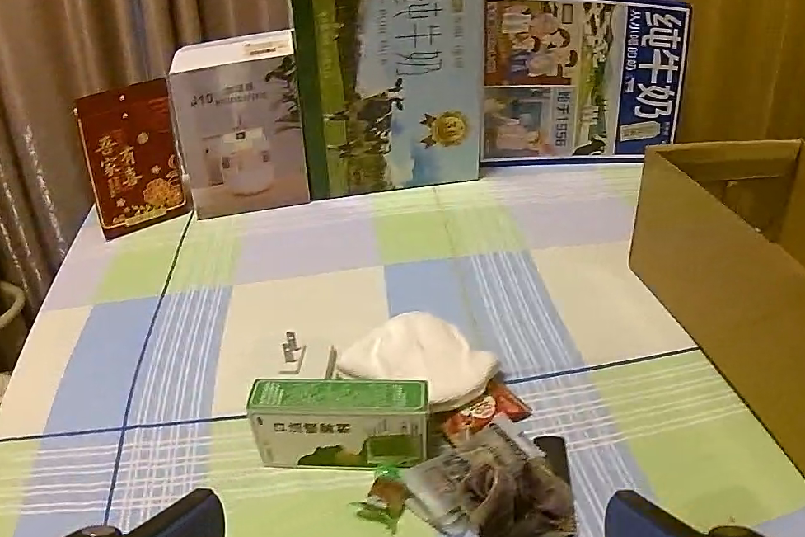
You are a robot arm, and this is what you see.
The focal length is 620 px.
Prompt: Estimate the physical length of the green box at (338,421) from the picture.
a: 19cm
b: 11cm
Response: b

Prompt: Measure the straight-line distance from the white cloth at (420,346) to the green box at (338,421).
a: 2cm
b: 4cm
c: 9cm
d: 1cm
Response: c

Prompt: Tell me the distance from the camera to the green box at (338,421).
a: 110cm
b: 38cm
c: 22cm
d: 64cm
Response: b

